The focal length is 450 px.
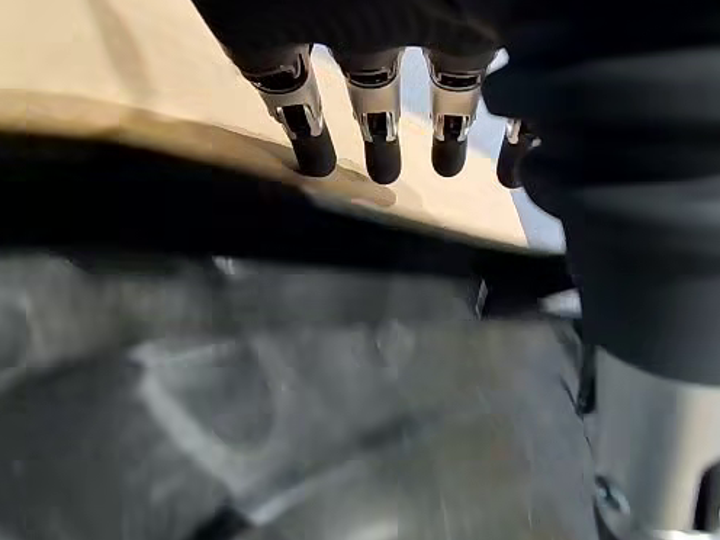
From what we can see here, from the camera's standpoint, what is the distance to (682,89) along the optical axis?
0.047 m

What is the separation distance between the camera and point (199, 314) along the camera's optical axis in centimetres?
13.4

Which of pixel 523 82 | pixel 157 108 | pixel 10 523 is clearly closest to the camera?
pixel 523 82

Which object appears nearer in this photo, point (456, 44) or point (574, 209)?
point (574, 209)

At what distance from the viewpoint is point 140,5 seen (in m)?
0.135

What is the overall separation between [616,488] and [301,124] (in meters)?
0.130

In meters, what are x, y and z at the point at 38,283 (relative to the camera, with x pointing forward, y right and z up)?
(0.114, -0.074, -0.003)

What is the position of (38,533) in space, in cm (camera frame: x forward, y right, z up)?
(9.4, -6.2, -5.1)

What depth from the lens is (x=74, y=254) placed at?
123 millimetres

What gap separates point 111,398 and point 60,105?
6.6cm

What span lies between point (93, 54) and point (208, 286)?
0.208 feet

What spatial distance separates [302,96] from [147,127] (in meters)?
0.045

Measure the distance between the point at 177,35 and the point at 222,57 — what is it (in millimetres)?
13

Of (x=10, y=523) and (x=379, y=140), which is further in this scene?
(x=379, y=140)

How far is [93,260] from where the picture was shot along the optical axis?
4.90 inches

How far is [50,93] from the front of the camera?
10.6 centimetres

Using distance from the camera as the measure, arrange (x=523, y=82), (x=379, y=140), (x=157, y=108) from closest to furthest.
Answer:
(x=523, y=82) < (x=157, y=108) < (x=379, y=140)

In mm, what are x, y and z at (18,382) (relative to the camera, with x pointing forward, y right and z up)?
(104, -72, -24)

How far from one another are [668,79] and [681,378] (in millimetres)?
45

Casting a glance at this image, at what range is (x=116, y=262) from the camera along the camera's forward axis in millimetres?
128

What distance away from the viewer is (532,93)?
59 millimetres

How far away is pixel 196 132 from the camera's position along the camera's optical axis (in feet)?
0.409
